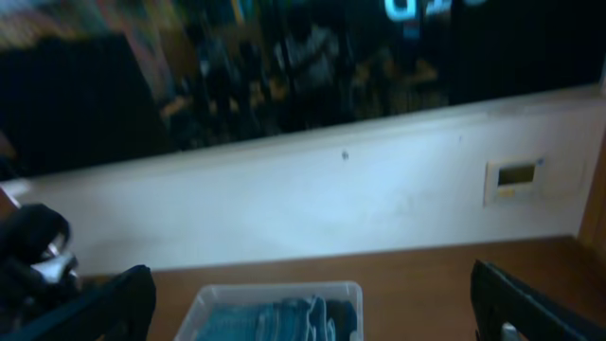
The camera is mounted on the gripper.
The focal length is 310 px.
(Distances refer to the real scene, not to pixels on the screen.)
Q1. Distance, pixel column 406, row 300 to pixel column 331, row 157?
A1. ~15.9 in

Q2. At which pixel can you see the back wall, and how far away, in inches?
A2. column 313, row 209, 34.6 in

